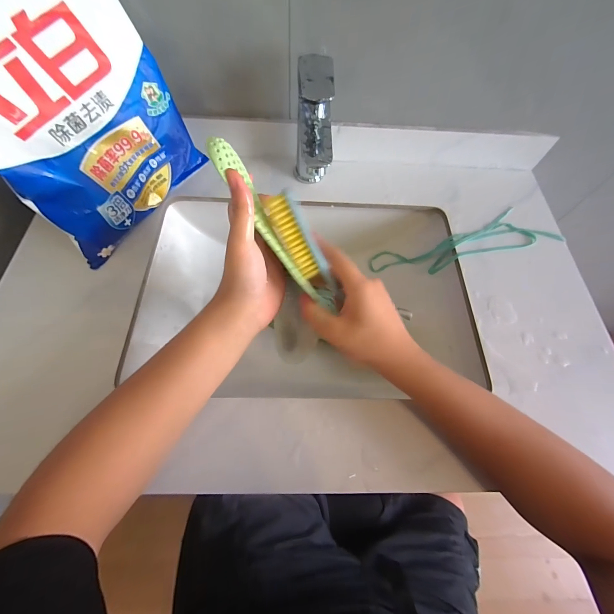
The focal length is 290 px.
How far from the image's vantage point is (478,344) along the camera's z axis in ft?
1.227

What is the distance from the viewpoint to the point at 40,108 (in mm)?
297

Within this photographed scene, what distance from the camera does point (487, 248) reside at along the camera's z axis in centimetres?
43.8

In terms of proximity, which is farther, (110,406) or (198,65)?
(198,65)

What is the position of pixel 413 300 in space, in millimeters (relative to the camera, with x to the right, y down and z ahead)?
(176, -10, 481)

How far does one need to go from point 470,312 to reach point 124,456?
1.366 feet

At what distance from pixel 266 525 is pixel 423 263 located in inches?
19.79

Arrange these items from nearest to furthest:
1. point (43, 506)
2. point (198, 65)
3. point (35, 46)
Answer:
1. point (43, 506)
2. point (35, 46)
3. point (198, 65)

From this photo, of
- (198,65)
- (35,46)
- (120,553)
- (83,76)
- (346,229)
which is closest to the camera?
(35,46)

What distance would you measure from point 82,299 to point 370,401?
37.7cm

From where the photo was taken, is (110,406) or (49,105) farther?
(49,105)

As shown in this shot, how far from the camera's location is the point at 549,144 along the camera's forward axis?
0.475 meters

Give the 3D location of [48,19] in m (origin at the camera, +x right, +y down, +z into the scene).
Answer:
(-0.254, -0.283, 0.286)

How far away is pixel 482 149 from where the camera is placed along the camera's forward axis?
0.489 meters

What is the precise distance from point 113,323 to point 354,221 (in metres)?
0.405

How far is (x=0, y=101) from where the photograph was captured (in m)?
0.277

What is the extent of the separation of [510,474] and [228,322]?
0.298 m

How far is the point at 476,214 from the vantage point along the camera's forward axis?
0.463 m

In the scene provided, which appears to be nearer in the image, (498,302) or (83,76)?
(83,76)

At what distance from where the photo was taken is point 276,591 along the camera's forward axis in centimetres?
41.8

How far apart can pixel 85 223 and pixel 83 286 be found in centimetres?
8.1

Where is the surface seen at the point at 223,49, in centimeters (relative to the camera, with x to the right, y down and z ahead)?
(-10.7, -33.2, 37.5)

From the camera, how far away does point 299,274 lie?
0.990 feet
